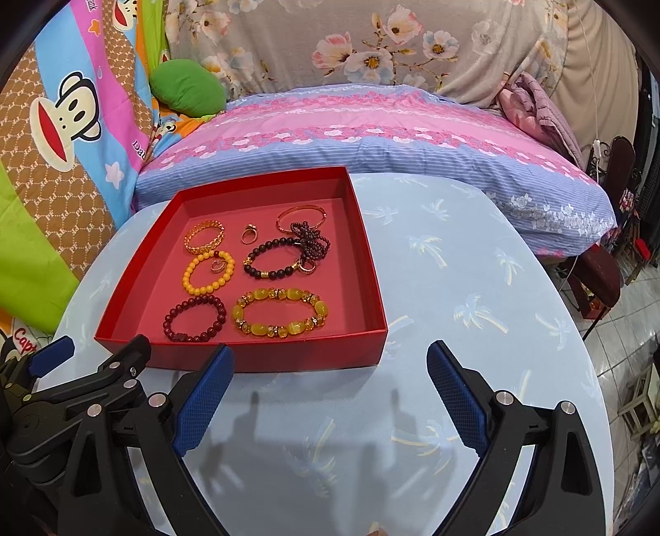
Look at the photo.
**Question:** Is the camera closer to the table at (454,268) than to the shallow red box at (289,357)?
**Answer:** nope

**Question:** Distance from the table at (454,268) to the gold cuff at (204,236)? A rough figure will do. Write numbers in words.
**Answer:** thirty centimetres

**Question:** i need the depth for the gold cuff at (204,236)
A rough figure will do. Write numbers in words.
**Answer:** thirty centimetres

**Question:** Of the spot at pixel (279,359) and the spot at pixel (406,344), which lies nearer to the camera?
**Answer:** the spot at pixel (279,359)

